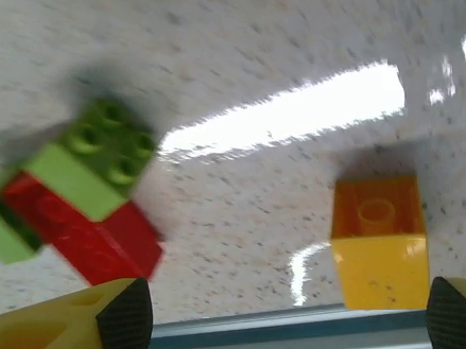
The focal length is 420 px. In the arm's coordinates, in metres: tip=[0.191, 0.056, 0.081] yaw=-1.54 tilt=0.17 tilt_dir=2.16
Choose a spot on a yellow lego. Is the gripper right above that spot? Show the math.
Yellow lego: at (379, 241)
Going straight down, the gripper lands at: (315, 135)
Error right in the picture ~ 0.024 m
Error up in the picture ~ -0.022 m
Picture right, in the arm's axes = (cos(yaw), sin(yaw)) = (cos(-1.54), sin(-1.54)) = (0.031, -1.000)
Picture up, in the arm's axes = (-sin(yaw), cos(yaw)) = (1.000, 0.031)
Move = error right * picture right + error up * picture up = 0.024 * (0.031, -1.000) + (-0.022) * (1.000, 0.031) = (-0.021, -0.025) m
Goal = tip + move = (0.191, 0.056) + (-0.021, -0.025) = (0.170, 0.031) m
Distance to move = sqrt((-0.021)**2 + (-0.025)**2) = 0.033 m
Lined up (within 0.02 m)? 0.033 >= 0.02, so no
